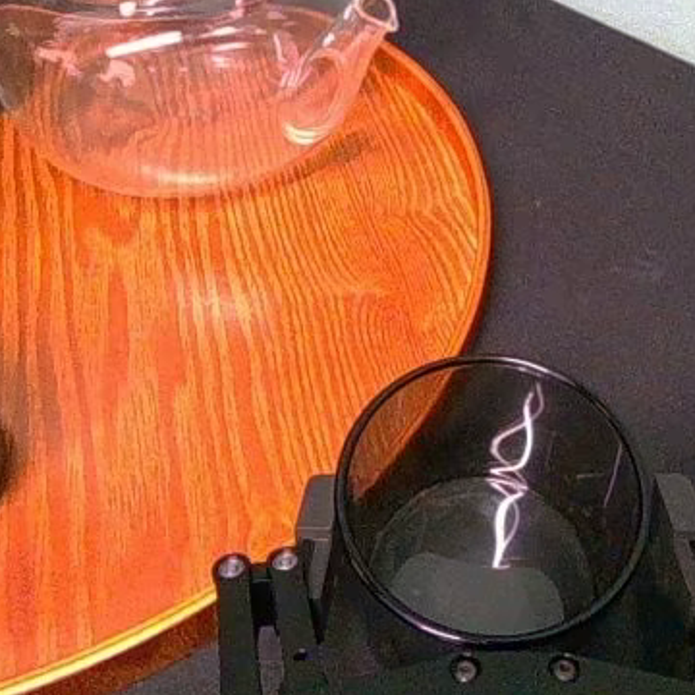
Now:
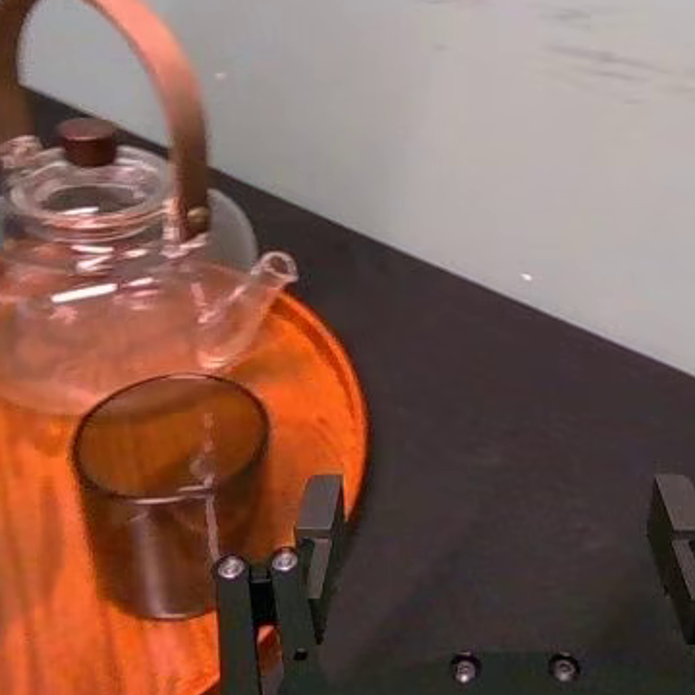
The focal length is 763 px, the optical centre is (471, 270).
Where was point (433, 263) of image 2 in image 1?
[586, 15]
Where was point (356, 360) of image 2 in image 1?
[483, 137]
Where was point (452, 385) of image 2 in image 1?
[603, 173]
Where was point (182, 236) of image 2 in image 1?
out of view
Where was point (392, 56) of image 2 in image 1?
out of view
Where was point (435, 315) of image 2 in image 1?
[585, 82]
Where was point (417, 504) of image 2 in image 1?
[552, 328]
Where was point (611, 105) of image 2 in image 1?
out of view
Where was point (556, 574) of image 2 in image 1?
out of view
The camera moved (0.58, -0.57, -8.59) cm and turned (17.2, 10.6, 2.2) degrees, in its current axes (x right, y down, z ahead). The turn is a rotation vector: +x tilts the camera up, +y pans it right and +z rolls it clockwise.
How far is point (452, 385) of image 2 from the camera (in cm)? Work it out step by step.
Match in image 1: (603, 173)
Lens distortion: small
Without the rotation = (603, 173) rotated by (-17.2, -10.6, -2.2) degrees = (461, 402)
Shift in y = 402 - 385 = 17 px
Pixels from centre = 402 - 270 = 132 px
Depth = (focal length × move down - pixels from centre × move ahead) / shift = (763 × (-0.57) - 132 × (-8.59)) / 17 = (-434.91 - (-1133.88)) / 17 = 698.97 / 17 = 41.1 cm
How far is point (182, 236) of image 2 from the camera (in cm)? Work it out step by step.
Match in image 1: out of view, so can't triangulate
Depth by eye ≈ 32.4 cm
